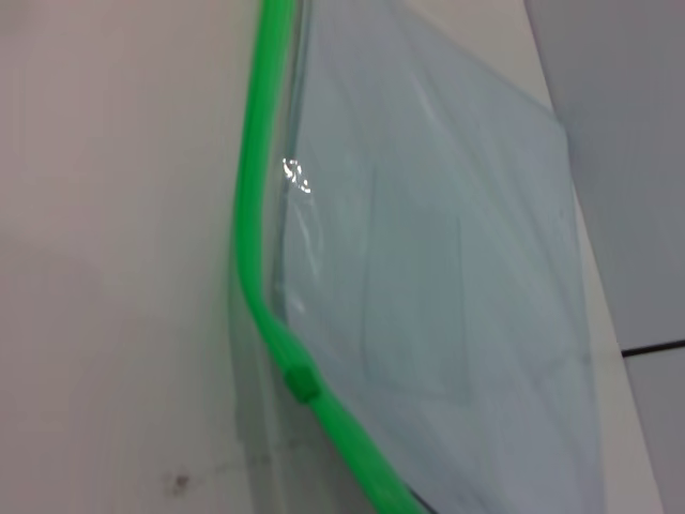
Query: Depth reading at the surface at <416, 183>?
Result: ~29.8 cm
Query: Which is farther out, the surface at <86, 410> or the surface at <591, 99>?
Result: the surface at <591, 99>
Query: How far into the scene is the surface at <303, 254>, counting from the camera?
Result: ~24.2 cm
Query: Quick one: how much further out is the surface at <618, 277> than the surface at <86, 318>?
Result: ~21.6 cm
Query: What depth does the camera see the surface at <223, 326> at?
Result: ~21.2 cm
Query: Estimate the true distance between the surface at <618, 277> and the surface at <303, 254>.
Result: ~24.2 cm
